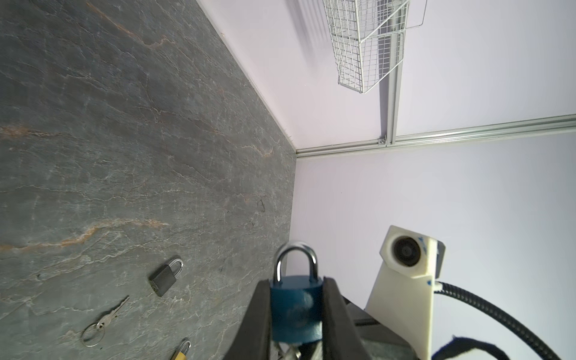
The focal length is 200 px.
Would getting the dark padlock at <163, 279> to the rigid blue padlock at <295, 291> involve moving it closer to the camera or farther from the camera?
Closer.

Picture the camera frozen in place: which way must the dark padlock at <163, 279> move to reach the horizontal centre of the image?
Right.

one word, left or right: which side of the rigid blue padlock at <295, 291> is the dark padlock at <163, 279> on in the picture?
Left.

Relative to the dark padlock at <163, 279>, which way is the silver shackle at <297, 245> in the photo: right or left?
Right.

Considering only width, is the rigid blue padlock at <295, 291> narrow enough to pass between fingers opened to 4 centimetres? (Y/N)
Y.

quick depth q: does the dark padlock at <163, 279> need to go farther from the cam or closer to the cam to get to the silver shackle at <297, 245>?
Closer.

